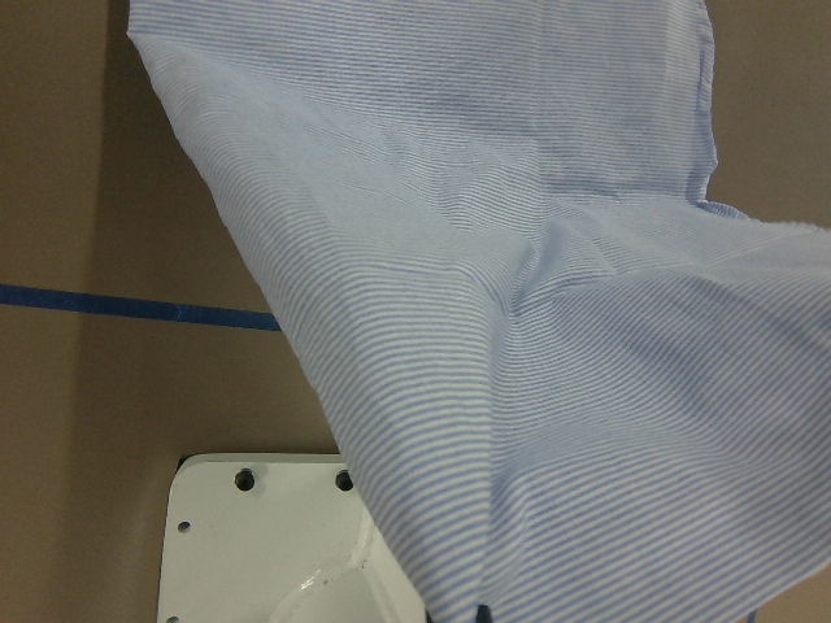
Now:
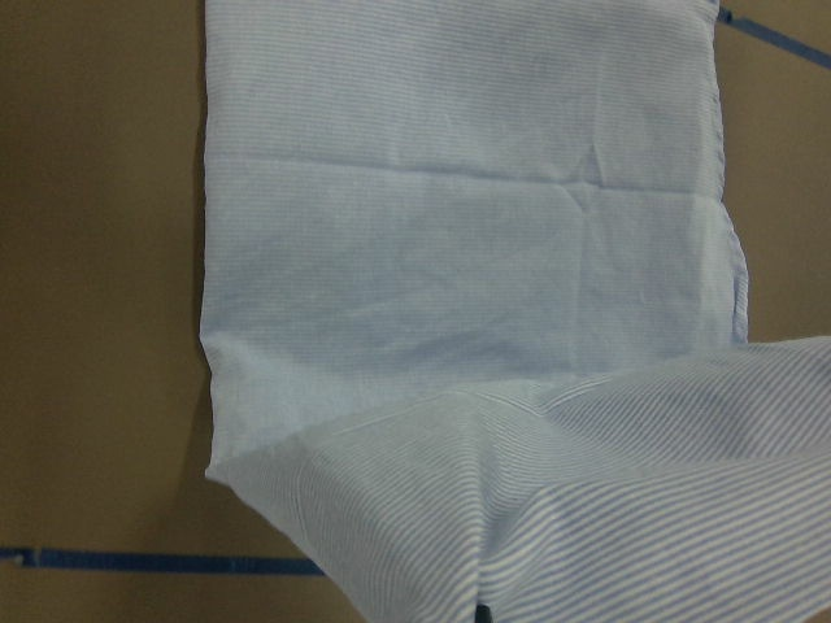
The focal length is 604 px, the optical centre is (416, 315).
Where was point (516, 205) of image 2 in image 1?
out of view
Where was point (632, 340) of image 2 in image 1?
[595, 107]
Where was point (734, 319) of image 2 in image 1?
[698, 91]
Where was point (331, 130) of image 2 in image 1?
out of view
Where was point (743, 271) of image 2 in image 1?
[709, 41]
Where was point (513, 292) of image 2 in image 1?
[471, 41]
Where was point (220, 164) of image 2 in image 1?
out of view
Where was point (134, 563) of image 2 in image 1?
[77, 303]
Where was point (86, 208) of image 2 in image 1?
out of view
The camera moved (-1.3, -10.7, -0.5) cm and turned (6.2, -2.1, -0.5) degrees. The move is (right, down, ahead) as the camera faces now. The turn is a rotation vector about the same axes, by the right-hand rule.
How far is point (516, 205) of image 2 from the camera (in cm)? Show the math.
Match in image 1: out of view, so can't triangulate
Depth by eye ≈ 36.6 cm
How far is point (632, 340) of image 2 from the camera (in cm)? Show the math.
Match in image 1: (595, 107)
Lens distortion: small
With the camera's turn undone = (595, 107) rotated by (-6.2, 2.1, 0.5) degrees = (615, 177)
Parallax in y = 177 - 340 = -163 px
Pixels from centre = 177 - 315 = -138 px
Depth = (focal length × move down - pixels from centre × move ahead) / parallax = (604 × (-10.7) - (-138) × (-0.5)) / (-163) = (-6462.8 - 69) / (-163) = -6531.8 / (-163) = 40.1 cm
